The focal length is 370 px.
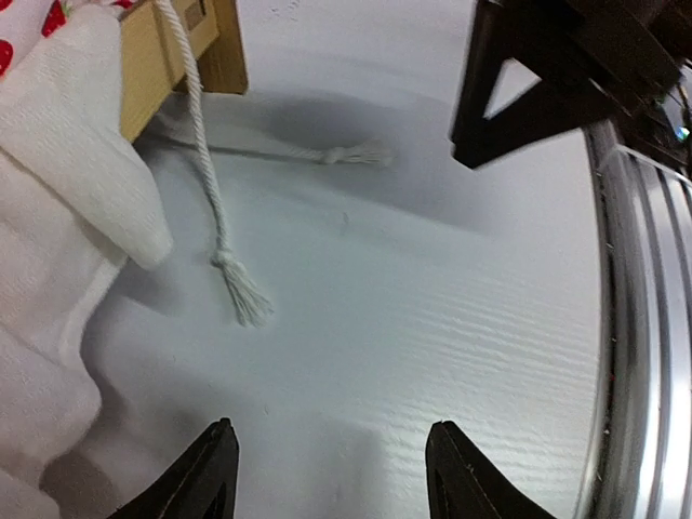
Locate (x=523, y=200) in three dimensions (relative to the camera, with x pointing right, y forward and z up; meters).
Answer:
(0.112, 0.198, 0.031)

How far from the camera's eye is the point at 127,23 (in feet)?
0.354

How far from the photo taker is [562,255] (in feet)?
0.592

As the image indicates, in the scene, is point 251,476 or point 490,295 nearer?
point 251,476

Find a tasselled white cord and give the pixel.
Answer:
(222, 216)

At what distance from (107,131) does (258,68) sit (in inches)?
7.54

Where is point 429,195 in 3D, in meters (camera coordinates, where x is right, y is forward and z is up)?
(0.052, 0.197, 0.032)

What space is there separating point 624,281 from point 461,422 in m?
0.133

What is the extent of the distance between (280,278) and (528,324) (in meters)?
0.122

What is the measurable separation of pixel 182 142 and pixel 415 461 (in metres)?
0.219

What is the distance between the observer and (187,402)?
0.139 m

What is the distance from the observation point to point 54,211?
0.279 feet

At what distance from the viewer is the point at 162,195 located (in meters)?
0.193

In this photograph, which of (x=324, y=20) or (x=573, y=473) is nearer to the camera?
(x=573, y=473)

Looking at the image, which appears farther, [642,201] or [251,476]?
[642,201]

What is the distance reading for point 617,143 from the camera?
21.9cm

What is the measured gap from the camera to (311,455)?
13.1 centimetres

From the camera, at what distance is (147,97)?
13.4 cm
